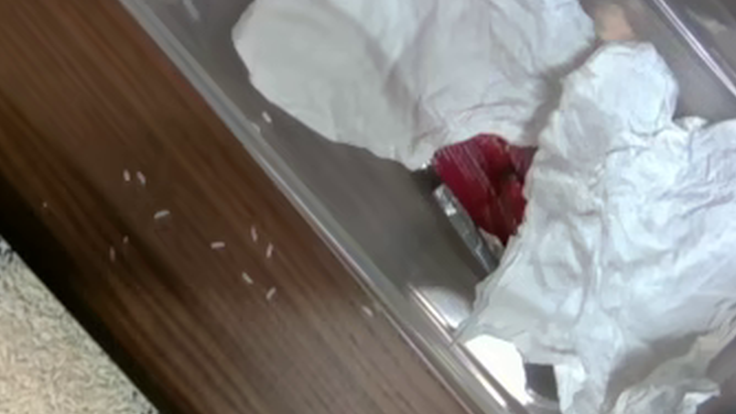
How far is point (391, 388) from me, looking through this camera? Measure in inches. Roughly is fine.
13 in.
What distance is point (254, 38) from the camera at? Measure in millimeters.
It's 290 mm away.
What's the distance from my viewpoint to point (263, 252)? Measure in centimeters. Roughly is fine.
Depth: 32 cm.
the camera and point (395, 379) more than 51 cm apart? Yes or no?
No
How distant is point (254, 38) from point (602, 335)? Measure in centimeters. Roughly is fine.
That's roughly 19 cm.
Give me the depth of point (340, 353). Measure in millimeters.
Around 325 mm.
